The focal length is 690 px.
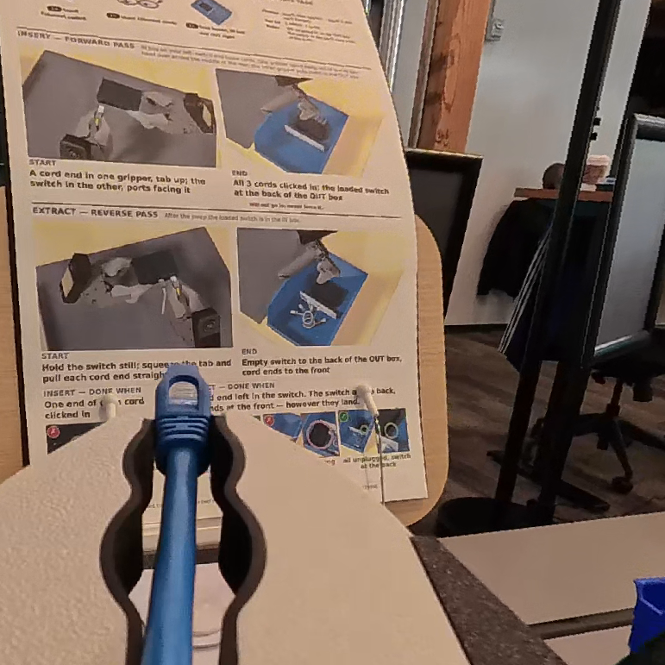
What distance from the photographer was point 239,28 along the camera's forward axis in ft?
1.794

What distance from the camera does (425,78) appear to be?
10.782ft

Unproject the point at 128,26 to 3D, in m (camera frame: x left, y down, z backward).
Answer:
(0.145, -0.203, -0.502)

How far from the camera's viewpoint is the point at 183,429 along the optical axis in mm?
124

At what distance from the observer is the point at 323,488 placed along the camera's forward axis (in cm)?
10.5

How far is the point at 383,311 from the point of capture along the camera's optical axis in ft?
1.729

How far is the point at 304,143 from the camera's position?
52.8 cm

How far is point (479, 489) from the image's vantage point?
2803 mm

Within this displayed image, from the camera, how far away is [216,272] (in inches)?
18.51

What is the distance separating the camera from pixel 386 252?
535 millimetres
